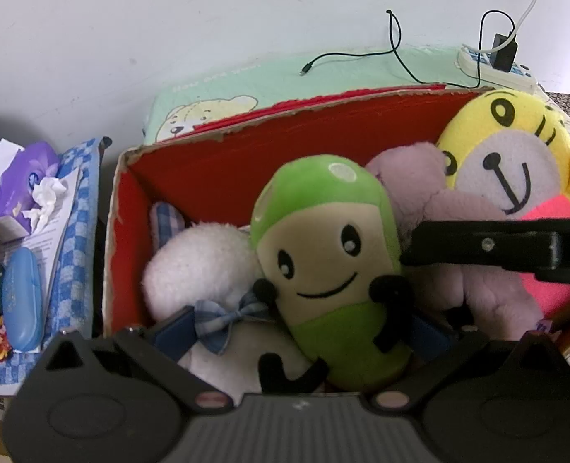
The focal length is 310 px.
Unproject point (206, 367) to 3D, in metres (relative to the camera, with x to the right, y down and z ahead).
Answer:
(-0.038, 0.065, 0.135)

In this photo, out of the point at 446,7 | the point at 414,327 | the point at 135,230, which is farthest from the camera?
the point at 446,7

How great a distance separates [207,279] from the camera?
143 millimetres

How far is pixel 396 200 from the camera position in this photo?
0.553 feet

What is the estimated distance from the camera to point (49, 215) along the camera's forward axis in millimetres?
351

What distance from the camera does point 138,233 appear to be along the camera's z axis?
0.17 metres

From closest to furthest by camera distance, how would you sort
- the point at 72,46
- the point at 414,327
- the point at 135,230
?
the point at 414,327 < the point at 135,230 < the point at 72,46

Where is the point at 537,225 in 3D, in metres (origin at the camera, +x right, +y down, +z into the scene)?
(0.079, -0.002, 0.072)

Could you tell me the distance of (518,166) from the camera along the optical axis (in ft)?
0.46

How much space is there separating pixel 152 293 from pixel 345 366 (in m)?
0.10

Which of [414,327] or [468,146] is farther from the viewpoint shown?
[468,146]

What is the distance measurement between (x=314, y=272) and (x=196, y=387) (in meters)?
0.08

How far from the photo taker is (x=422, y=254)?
0.408ft

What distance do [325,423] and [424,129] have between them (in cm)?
22.8

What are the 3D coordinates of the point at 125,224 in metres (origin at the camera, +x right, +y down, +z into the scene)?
(-0.088, -0.004, 0.153)

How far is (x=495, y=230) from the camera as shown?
0.300 ft

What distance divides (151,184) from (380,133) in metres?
0.17

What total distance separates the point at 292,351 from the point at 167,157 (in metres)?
0.14

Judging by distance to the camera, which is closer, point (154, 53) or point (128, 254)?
point (128, 254)

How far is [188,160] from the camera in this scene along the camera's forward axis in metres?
0.19

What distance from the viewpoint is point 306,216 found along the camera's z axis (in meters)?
0.14

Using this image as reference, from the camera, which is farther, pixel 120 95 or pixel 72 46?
pixel 120 95

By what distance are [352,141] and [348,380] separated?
0.16 meters
